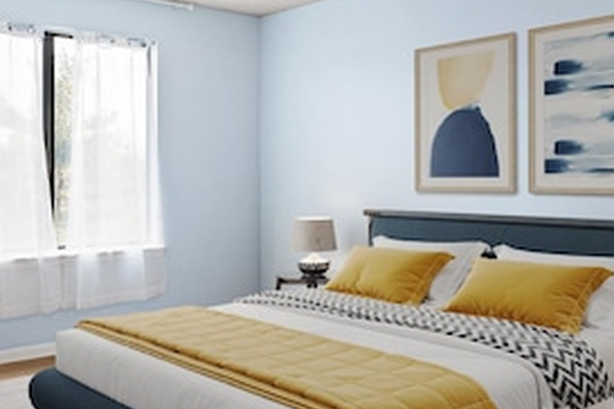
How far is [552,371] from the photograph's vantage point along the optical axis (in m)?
2.70

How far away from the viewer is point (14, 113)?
4.97 meters

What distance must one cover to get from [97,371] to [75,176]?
245 cm

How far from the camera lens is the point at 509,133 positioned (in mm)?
4254

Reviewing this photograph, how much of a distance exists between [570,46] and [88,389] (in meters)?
3.05

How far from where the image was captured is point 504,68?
425 cm

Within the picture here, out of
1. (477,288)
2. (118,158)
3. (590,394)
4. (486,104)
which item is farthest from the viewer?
(118,158)

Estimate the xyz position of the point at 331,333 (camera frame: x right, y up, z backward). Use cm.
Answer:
(12, -60, -329)

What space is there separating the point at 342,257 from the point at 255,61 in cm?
196

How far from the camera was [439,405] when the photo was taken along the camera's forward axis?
228 centimetres

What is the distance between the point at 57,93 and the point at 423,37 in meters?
2.62

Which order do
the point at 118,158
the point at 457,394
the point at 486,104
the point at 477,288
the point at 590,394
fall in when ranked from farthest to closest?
the point at 118,158 > the point at 486,104 > the point at 477,288 > the point at 590,394 > the point at 457,394

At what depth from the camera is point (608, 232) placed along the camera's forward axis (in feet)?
12.1

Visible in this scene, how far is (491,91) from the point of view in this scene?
4.34m

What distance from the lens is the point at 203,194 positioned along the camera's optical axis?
5936mm

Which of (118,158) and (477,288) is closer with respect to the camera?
(477,288)

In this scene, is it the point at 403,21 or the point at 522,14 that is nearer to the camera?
the point at 522,14

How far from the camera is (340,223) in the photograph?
18.0 feet

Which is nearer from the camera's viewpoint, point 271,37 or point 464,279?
point 464,279

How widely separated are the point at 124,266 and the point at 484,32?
310 centimetres

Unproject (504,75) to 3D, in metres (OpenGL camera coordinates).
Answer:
(1.21, 0.79, -4.26)

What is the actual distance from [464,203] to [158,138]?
97.3 inches

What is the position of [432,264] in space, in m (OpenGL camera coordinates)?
(0.74, -0.34, -4.08)
